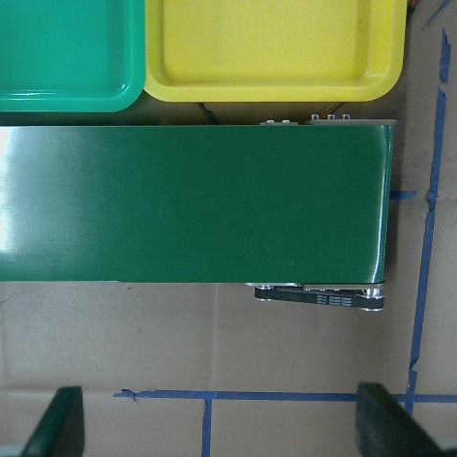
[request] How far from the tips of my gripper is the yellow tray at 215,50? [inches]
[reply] Approximately 15.4 inches
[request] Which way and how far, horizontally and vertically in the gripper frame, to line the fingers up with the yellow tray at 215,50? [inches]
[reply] Right by 0.8 inches, up by 8.6 inches
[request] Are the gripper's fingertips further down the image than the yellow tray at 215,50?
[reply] Yes
